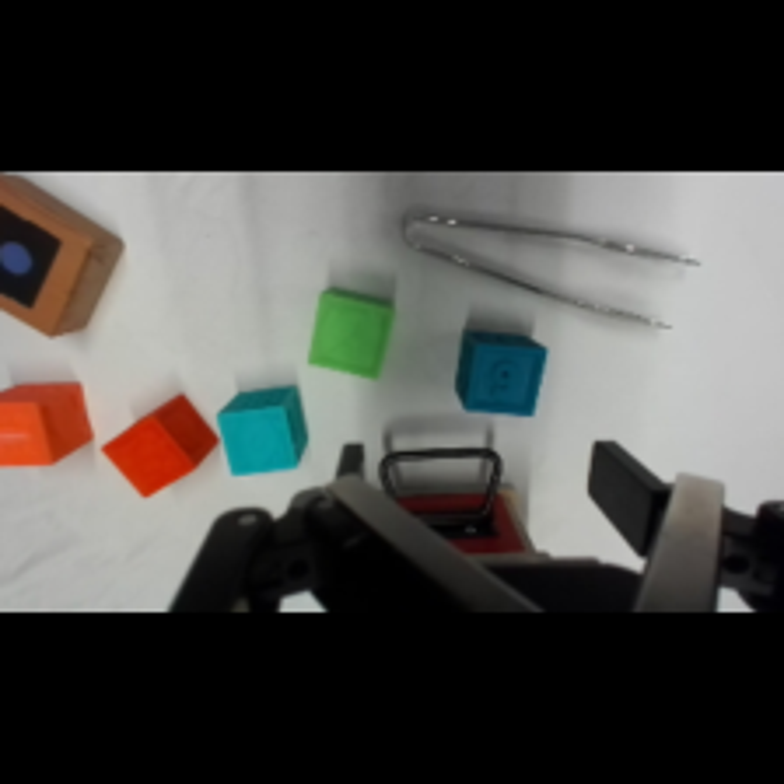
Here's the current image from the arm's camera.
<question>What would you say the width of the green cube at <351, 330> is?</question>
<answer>2.1 in</answer>
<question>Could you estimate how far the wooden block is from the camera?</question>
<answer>12.2 in</answer>
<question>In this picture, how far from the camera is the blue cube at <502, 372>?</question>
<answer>12.8 in</answer>
